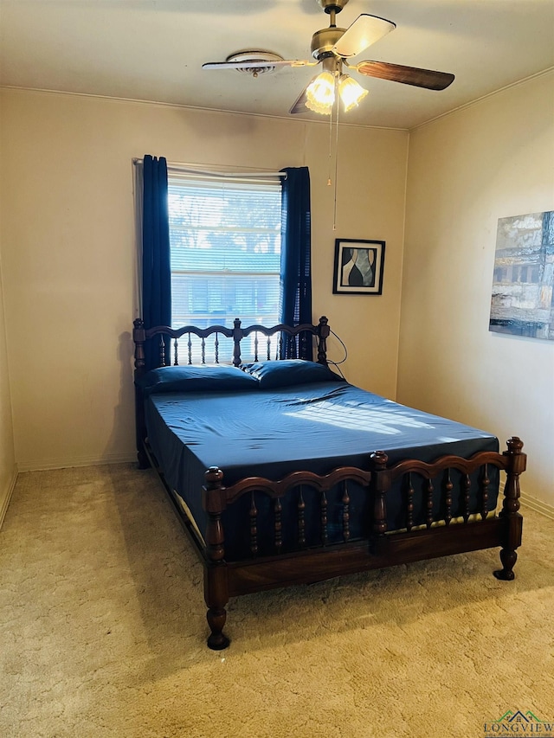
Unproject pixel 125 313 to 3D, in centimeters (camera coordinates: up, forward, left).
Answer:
(43, 402, 118)

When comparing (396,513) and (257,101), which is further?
(257,101)

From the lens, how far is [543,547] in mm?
2867

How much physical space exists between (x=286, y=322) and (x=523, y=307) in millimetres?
1799

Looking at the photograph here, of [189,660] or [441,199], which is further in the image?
[441,199]

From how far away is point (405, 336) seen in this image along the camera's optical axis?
15.5 feet

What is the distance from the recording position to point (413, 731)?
168 centimetres

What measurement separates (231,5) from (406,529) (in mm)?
2641

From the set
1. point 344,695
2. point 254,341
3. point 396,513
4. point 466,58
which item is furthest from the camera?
point 254,341

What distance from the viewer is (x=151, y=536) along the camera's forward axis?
9.72 feet

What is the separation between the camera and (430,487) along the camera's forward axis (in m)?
2.37

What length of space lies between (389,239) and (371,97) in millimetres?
1289

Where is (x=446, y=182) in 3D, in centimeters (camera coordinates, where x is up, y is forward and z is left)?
(150, 412, -136)

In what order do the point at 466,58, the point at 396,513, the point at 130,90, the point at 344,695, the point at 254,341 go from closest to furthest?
the point at 344,695 → the point at 396,513 → the point at 466,58 → the point at 130,90 → the point at 254,341

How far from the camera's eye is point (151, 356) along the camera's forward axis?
3.99m

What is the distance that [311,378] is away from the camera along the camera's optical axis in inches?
157

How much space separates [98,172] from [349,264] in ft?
7.10

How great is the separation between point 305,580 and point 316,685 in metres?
0.42

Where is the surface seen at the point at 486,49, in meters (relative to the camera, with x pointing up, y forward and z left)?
(1.81, 2.92, -1.19)

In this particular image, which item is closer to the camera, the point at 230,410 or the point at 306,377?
the point at 230,410

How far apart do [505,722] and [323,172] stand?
3931 millimetres

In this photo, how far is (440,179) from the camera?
4.19 m

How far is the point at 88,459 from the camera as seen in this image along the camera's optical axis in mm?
4082
